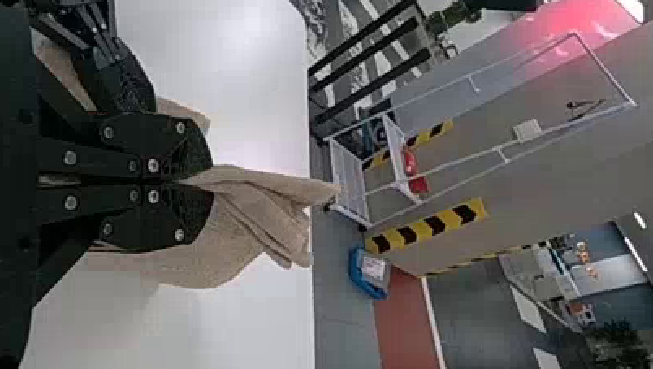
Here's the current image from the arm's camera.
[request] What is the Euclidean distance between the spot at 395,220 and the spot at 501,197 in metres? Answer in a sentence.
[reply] Measured point to point, the spot at 395,220 and the spot at 501,197 are 0.65 metres apart.
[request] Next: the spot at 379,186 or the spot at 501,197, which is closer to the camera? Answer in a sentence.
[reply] Between the spot at 379,186 and the spot at 501,197, the one closer to the camera is the spot at 501,197.
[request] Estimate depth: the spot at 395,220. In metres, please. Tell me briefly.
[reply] The depth of the spot at 395,220 is 2.28 metres.
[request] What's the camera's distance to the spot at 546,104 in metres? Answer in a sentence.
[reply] In camera coordinates, the spot at 546,104 has a depth of 1.96 metres.
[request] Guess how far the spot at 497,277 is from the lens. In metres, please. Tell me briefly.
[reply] The scene depth at the spot at 497,277 is 5.40 metres.
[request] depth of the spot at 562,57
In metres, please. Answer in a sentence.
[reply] The estimated depth of the spot at 562,57 from the camera is 2.01 metres.
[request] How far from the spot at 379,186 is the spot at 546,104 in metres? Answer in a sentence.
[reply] In the real scene, the spot at 546,104 and the spot at 379,186 are separated by 1.13 metres, point to point.
